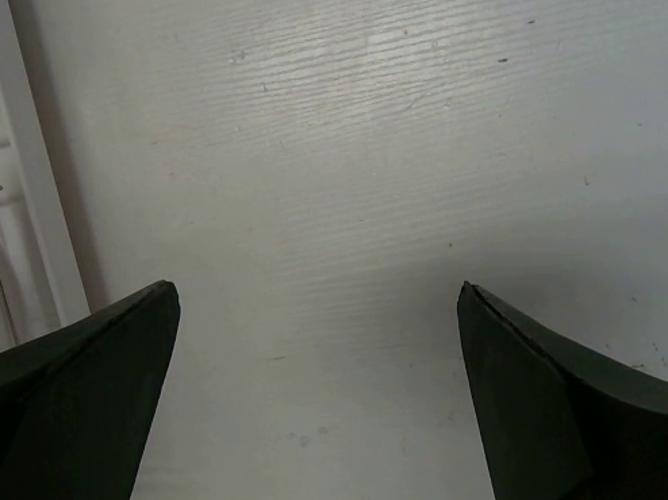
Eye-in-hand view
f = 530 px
Along the camera's viewing axis, point (337, 116) is 28.6 centimeters out.
Out of point (664, 315) and point (61, 97), closest to the camera is point (664, 315).
Measured in 3D, the distance from point (192, 304) to point (307, 166) is 11.4 centimeters.
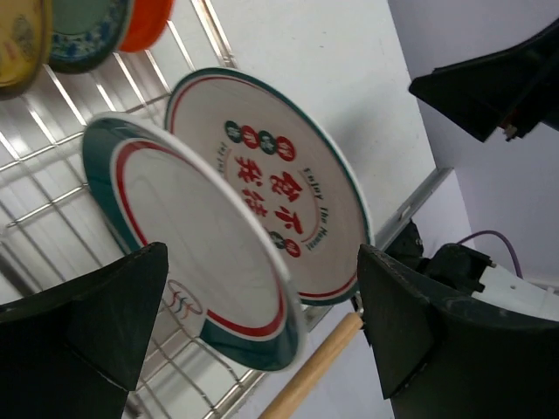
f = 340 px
Along the camera's viewing axis, point (213, 155) is 28.5 centimeters out.
Out of point (275, 120) and point (113, 62), closest to the camera is point (275, 120).
Measured in 3D, the distance from point (517, 84) to point (21, 391) is 31.6 centimeters.
